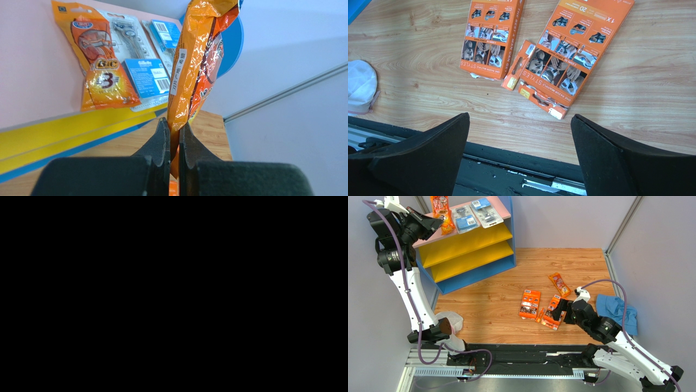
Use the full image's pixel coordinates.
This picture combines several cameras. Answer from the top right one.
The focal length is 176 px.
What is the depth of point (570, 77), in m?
0.27
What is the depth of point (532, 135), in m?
0.33
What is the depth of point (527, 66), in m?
0.30
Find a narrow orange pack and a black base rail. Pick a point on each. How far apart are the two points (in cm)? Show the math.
Narrow orange pack: at (517, 65), depth ≈ 32.9 cm
Black base rail: at (511, 167), depth ≈ 35.6 cm
Gap across the image ≈ 20.3 cm
Depth gap = 35.6 − 32.9 = 2.7 cm
Straight-line distance = √(gap across the image² + depth gap²) = √(20.3² + 2.7²) = 20.5 cm
